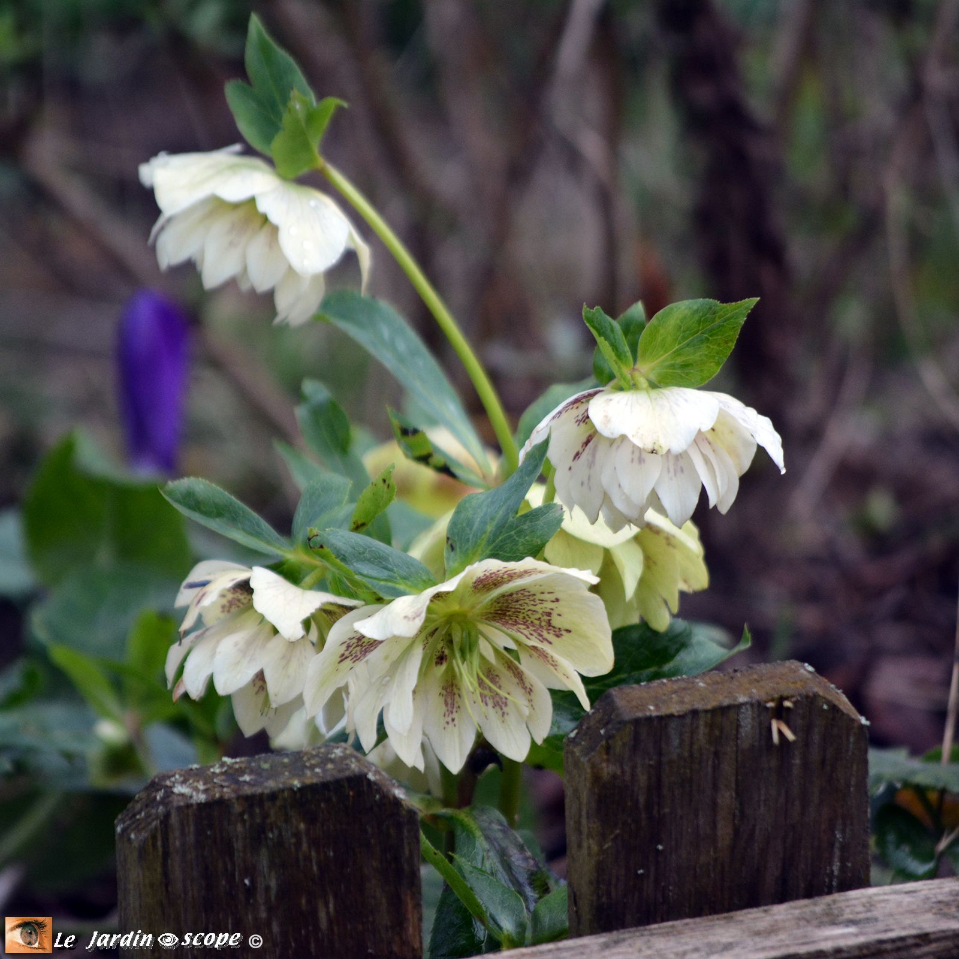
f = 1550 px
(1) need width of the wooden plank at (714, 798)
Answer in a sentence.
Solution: The real-world width of the wooden plank at (714, 798) is close to 2.8 inches.
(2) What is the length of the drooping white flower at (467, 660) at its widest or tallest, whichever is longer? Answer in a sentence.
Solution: The physical length of the drooping white flower at (467, 660) comes to roughly 2.8 inches.
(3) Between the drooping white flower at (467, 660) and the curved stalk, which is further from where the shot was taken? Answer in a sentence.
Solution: Of the curved stalk and the drooping white flower at (467, 660), the one with the larger depth is the curved stalk.
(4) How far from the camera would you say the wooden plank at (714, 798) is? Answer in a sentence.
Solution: From the lens, the wooden plank at (714, 798) is about 14.2 inches away.
